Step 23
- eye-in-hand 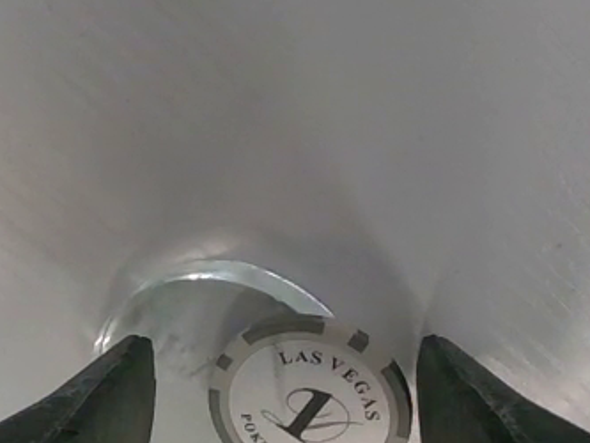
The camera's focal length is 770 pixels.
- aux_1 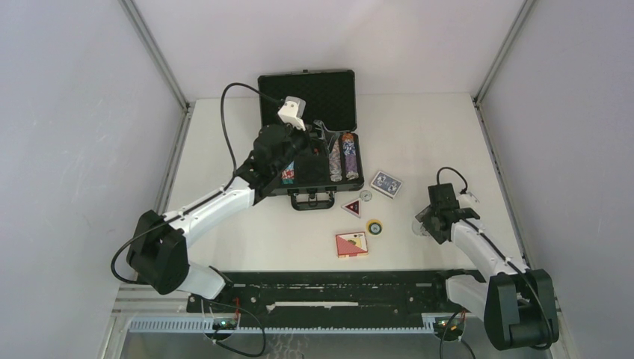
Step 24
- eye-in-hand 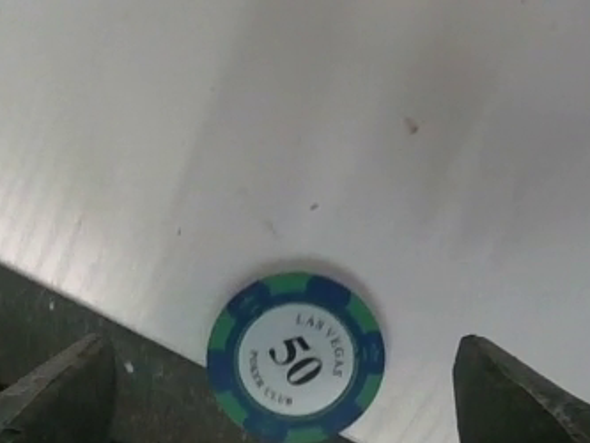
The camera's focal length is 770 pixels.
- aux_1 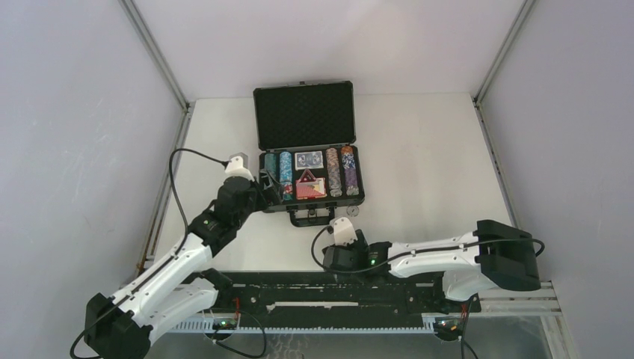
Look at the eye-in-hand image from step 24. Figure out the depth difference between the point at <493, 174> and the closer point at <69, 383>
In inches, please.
2.1
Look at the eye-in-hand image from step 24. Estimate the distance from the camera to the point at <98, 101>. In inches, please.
6.4
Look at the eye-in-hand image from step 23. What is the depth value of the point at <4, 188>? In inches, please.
6.2
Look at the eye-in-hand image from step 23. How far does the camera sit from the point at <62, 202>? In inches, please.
6.2
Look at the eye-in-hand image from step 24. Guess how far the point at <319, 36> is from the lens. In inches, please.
6.4
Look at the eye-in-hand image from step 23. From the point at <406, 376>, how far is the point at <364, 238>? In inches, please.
1.2
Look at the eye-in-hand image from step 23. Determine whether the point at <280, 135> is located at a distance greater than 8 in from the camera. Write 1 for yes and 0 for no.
0
